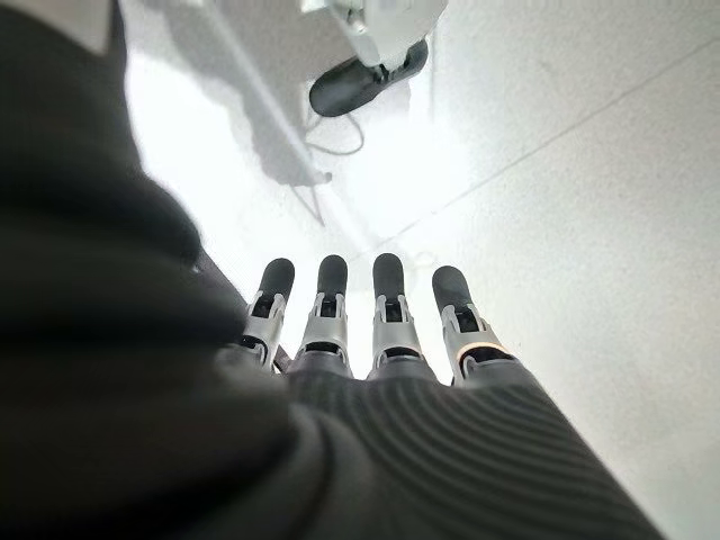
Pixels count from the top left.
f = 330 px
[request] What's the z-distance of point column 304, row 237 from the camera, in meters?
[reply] Approx. 0.571 m.
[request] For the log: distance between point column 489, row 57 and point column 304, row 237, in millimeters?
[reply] Approx. 376 mm.
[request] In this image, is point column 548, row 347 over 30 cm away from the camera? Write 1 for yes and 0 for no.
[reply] 1
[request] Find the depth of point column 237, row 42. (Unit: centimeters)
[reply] Approx. 49.7 cm.
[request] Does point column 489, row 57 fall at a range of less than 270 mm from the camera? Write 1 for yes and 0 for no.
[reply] 0
